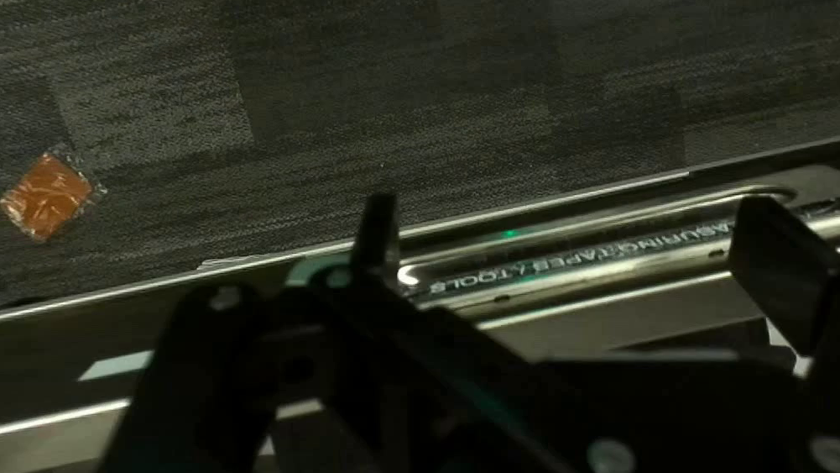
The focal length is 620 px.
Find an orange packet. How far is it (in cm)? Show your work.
Pixel: (47, 196)
Edge pixels: (23, 176), (70, 219)
Size in pixels = √((70 - 23)² + (219 - 176)²) = 64 px
Actual size ≈ 10.0 cm
Depth = focal length × actual size / size in pixels = 620 × 10.0 / 64 = 96.9 cm
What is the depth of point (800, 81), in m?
1.008
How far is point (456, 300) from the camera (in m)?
0.191
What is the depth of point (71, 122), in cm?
98.7
